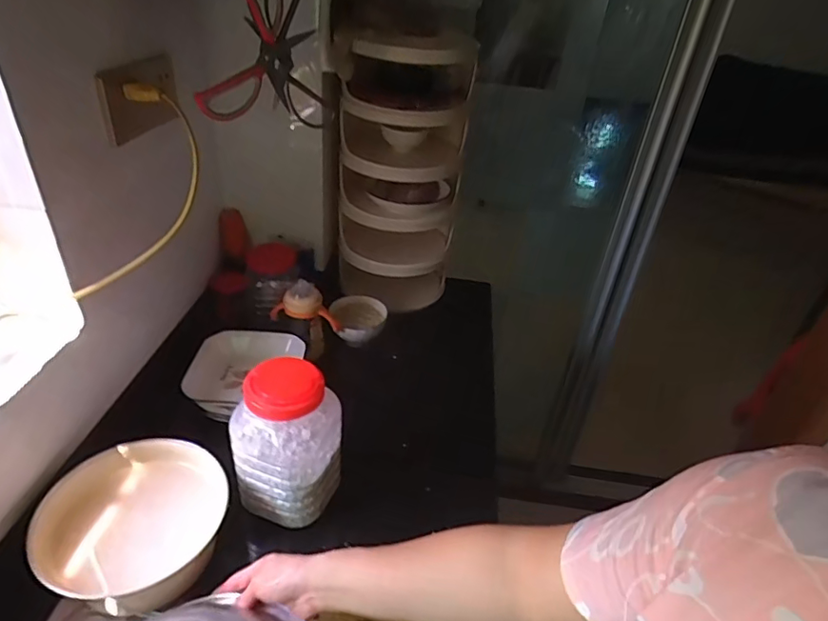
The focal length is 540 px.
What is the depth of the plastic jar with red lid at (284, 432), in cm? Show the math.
Edges: (286, 356), (286, 527)
True size: about 22.2 cm
Size in the image = 527 - 356 = 171 px
Distance = focal length * true size / size in the image = 540 * 22.2 / 171 = 70.1 cm
